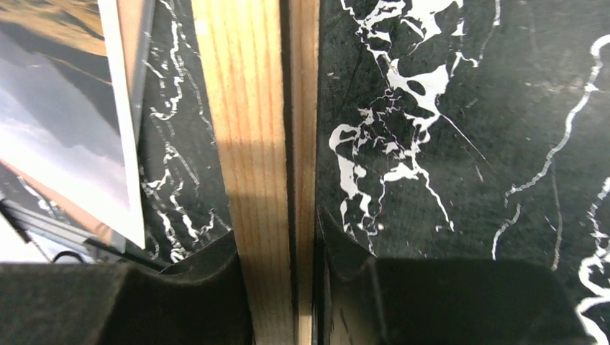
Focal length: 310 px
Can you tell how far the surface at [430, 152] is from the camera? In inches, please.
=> I'd estimate 6.4 in.
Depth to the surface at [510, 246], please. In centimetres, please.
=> 17.4 cm from the camera.
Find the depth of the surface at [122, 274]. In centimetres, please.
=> The surface at [122, 274] sits about 3.5 cm away.
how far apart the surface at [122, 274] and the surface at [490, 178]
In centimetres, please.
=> Approximately 16.8 cm.
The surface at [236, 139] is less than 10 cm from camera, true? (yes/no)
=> yes
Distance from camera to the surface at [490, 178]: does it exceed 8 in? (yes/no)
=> no
